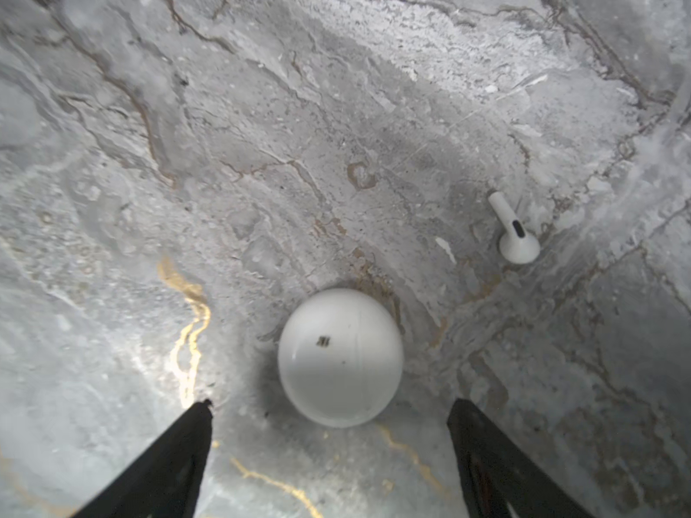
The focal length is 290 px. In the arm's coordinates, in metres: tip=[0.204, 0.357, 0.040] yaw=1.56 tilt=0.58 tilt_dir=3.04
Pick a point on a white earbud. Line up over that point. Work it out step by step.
White earbud: at (519, 246)
Where the gripper would land: (326, 399)
Error right in the picture ≈ 0.084 m
Error up in the picture ≈ 0.055 m
Picture right, in the arm's axes = (cos(yaw), sin(yaw)) = (cos(1.56), sin(1.56)) = (0.011, 1.000)
Picture up, in the arm's axes = (-sin(yaw), cos(yaw)) = (-1.000, 0.011)
Move = error right · picture right + error up · picture up = 0.084 · (0.011, 1.000) + 0.055 · (-1.000, 0.011) = (-0.054, 0.085) m
Goal = tip + move = (0.204, 0.357) + (-0.054, 0.085) = (0.150, 0.442) m
Length of the move = √((-0.054)² + 0.085²) = 0.101 m
Lined up already (within 0.02 m)? 0.101 ≥ 0.02, so no
